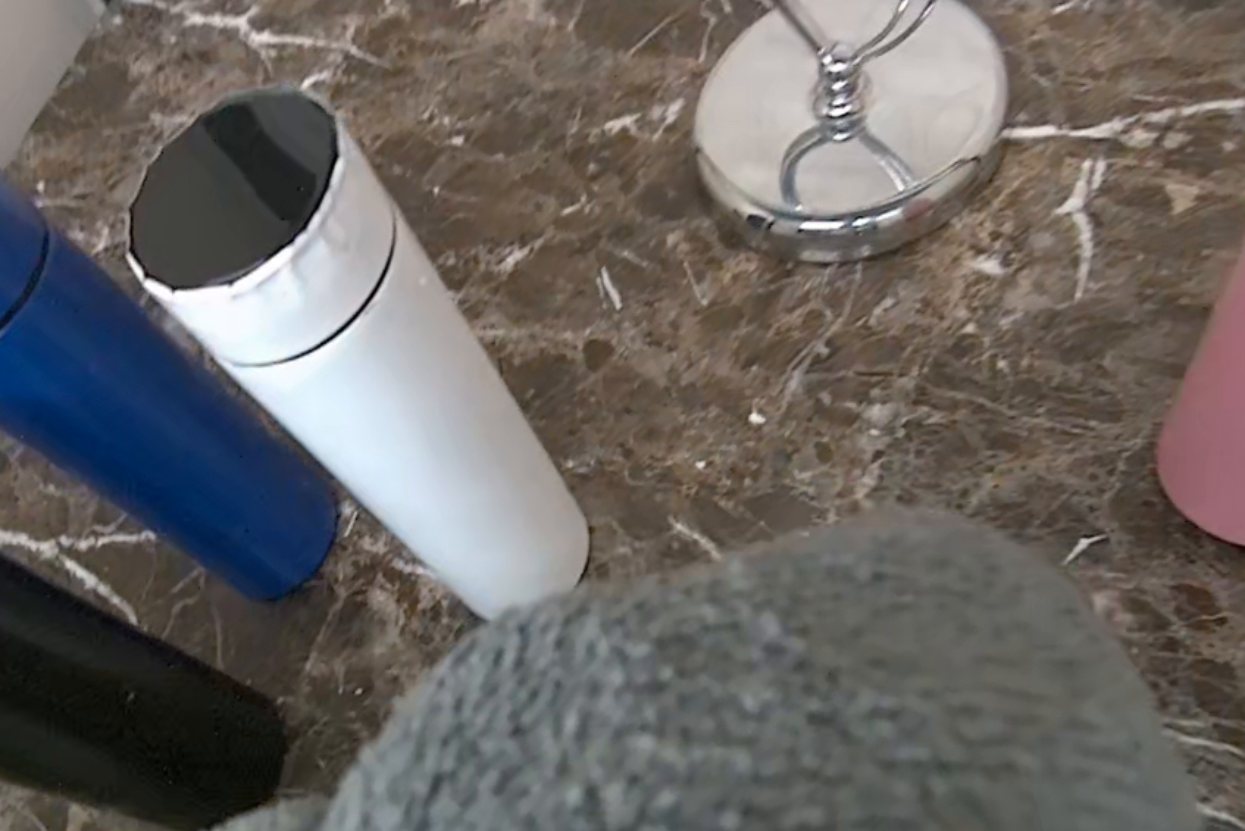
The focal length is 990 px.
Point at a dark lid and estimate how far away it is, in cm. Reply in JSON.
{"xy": [232, 186], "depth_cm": 24.6}
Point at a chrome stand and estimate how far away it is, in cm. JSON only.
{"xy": [841, 149], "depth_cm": 44.9}
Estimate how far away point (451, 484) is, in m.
0.327
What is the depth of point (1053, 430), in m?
0.390
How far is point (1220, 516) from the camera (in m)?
0.344
